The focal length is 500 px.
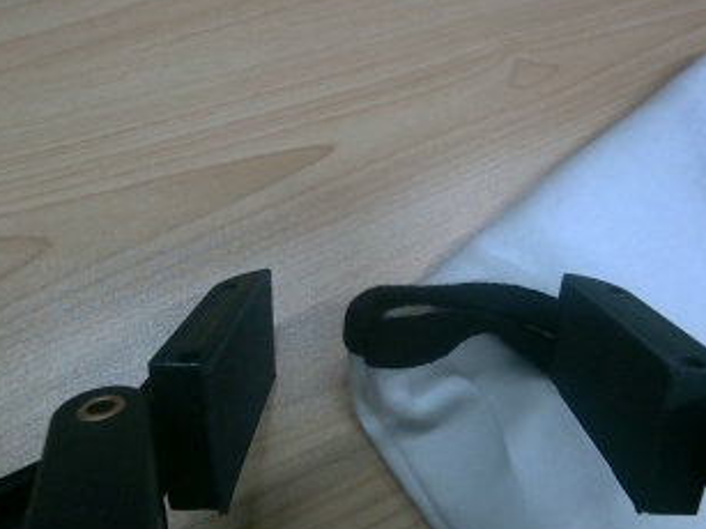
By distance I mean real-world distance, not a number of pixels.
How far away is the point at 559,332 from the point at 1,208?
125 mm

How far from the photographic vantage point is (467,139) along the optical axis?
0.143 m

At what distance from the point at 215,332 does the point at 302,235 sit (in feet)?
0.177

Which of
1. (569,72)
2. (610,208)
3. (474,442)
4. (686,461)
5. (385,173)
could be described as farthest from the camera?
(569,72)

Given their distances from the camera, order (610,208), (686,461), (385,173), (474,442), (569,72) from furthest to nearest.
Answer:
1. (569,72)
2. (385,173)
3. (610,208)
4. (474,442)
5. (686,461)

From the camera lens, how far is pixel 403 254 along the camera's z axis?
123mm

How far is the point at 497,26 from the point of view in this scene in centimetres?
16.9

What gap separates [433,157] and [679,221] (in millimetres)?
62

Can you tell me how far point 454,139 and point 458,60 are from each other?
0.033 m

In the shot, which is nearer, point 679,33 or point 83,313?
point 83,313

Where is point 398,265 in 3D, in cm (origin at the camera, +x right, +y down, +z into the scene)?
(1.1, 0.0, 12.2)

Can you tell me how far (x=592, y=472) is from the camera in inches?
3.34

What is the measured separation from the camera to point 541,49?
166 mm

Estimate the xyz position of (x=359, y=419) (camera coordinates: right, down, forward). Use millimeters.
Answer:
(1, 31, 101)

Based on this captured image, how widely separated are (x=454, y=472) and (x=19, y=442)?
0.081 meters

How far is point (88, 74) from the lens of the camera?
139 mm

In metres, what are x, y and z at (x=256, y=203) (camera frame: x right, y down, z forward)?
(-0.024, -0.015, 0.125)

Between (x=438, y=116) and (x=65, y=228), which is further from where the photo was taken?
(x=438, y=116)

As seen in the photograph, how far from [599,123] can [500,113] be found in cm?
3.2

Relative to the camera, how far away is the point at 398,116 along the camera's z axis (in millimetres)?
144

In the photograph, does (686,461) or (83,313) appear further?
(83,313)

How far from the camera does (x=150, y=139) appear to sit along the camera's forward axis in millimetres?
131

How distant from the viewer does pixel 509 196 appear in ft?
0.443
